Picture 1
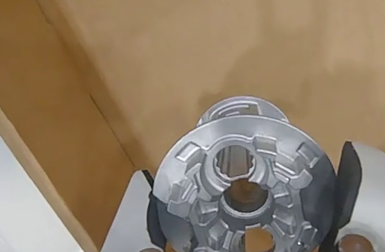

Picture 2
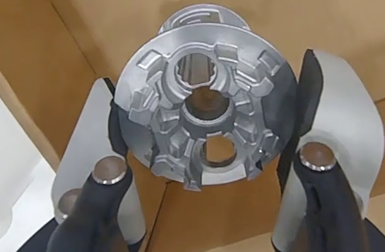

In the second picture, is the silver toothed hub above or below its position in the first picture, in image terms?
Above.
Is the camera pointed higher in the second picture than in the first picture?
No.
